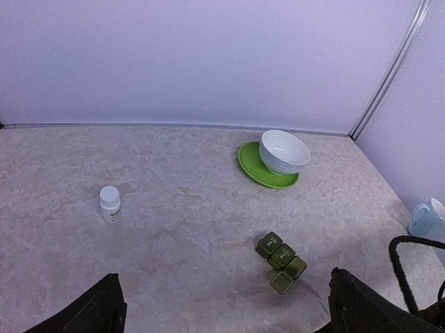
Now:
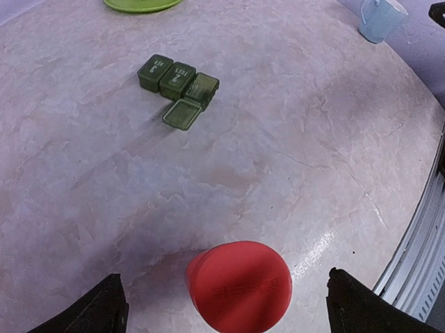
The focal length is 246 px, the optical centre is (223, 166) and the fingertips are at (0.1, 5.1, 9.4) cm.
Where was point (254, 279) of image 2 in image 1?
out of view
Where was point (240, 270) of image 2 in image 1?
out of view
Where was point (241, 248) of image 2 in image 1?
out of view
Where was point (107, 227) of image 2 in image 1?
out of view
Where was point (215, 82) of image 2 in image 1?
[305, 266]
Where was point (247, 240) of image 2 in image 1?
out of view
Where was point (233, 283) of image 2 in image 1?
out of view
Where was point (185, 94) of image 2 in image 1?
[285, 269]
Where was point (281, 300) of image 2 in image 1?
out of view
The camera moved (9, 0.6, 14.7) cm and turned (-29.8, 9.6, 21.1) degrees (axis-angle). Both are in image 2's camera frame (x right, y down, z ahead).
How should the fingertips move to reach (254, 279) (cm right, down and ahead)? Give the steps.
In image 1: out of view, so can't triangulate
Depth ~ 11.2 cm
Right of the camera ~ 1.6 cm
Down from the camera ~ 5.6 cm
From the fingertips = (right, down, depth) - fingertips = (1.6, 5.6, 11.2) - (0.1, 5.1, 9.4) = (1.5, 0.5, 1.8) cm
Between the fingers? maybe
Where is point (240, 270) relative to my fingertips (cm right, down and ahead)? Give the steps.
In image 1: out of view, so can't triangulate
Depth ~ 11.3 cm
Right of the camera ~ 0.8 cm
Down from the camera ~ 5.1 cm
From the fingertips = (right, down, depth) - fingertips = (0.8, 5.1, 11.3) - (0.1, 5.1, 9.4) = (0.7, 0.0, 1.9) cm
Between the fingers? no
